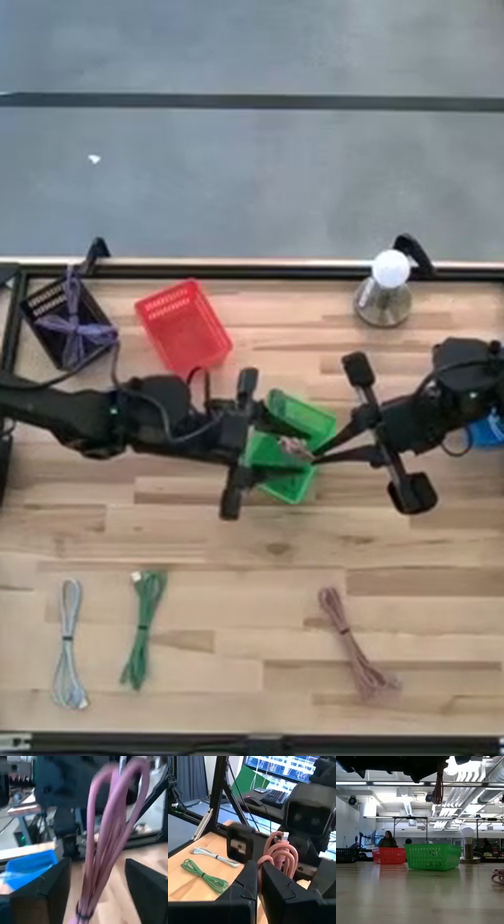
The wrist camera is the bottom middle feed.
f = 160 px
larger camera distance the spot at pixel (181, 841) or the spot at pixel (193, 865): the spot at pixel (181, 841)
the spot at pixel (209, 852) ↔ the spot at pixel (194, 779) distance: 108.1 in
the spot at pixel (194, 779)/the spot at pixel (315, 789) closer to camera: the spot at pixel (315, 789)
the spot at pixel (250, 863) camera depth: 3.9 in
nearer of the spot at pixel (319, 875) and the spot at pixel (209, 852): the spot at pixel (319, 875)
